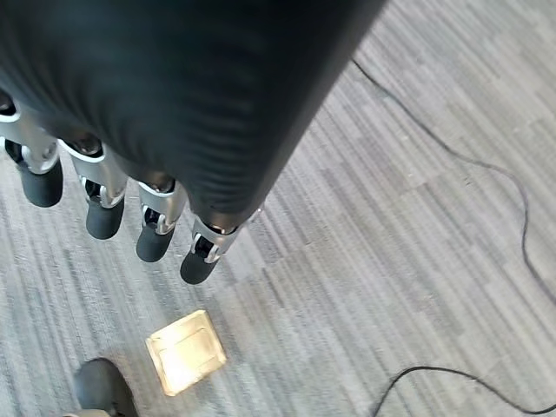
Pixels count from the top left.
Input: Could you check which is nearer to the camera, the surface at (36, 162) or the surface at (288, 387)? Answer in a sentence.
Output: Measured from the camera, the closer of the surface at (36, 162) and the surface at (288, 387) is the surface at (36, 162).
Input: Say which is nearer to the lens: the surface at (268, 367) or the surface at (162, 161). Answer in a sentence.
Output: Looking at the surface at (268, 367) and the surface at (162, 161), what sits nearer the lens is the surface at (162, 161).
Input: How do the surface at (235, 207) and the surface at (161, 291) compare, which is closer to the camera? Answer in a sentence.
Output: The surface at (235, 207) and the surface at (161, 291) differ in depth, and the closer of them is the surface at (235, 207).
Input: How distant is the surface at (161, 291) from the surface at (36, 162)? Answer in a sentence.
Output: Going straight from the surface at (36, 162) to the surface at (161, 291) covers 52.1 cm.
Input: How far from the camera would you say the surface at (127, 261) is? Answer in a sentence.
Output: The surface at (127, 261) appears at a camera distance of 58.7 cm.
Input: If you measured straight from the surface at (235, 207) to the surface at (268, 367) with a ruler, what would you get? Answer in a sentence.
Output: The Euclidean distance from the surface at (235, 207) to the surface at (268, 367) measures 56.8 cm.
